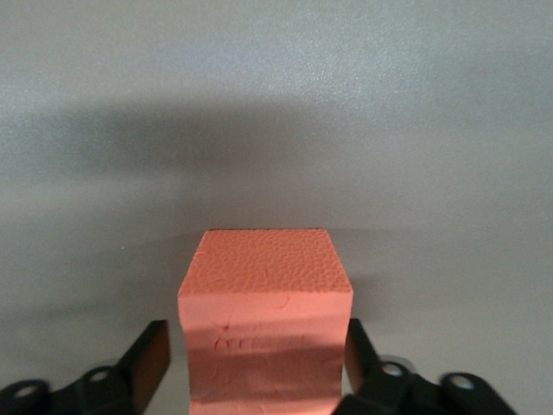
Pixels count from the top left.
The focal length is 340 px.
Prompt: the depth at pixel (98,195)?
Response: Approx. 15.5 centimeters

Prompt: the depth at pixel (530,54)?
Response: Approx. 14.3 centimeters

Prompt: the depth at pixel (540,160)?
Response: Approx. 15.7 centimeters

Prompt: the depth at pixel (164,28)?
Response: Approx. 13.5 centimeters

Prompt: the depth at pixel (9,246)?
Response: Approx. 16.0 centimeters

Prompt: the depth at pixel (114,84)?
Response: Approx. 14.1 centimeters

